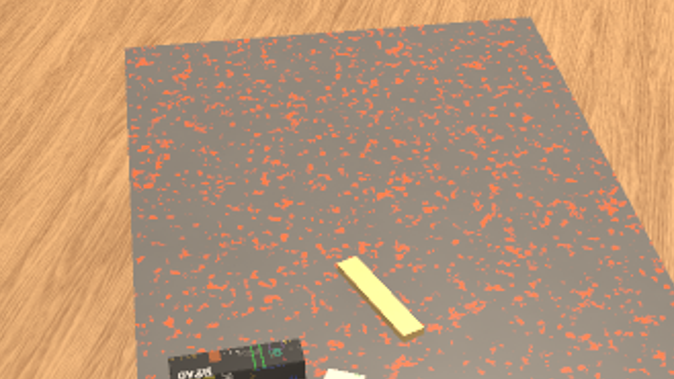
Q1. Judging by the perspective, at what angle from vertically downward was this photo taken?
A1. Approximately 53 deg

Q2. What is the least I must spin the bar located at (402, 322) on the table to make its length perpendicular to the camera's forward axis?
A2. Approximately 59 deg

